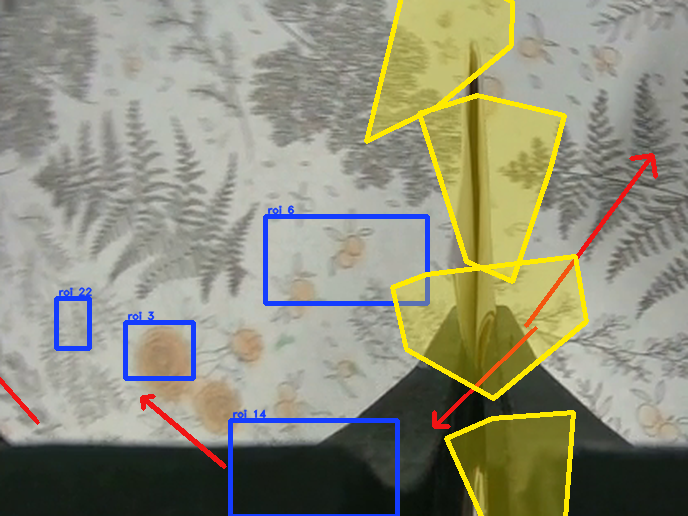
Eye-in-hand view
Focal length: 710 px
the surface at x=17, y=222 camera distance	0.459m
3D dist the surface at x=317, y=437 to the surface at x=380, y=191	0.124m
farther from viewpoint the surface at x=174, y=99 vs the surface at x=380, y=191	the surface at x=174, y=99
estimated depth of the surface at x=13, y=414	0.472m
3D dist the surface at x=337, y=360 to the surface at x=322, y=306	0.027m
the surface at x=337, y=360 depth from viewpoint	0.347m
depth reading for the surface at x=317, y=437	0.356m
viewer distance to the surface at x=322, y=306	0.348m
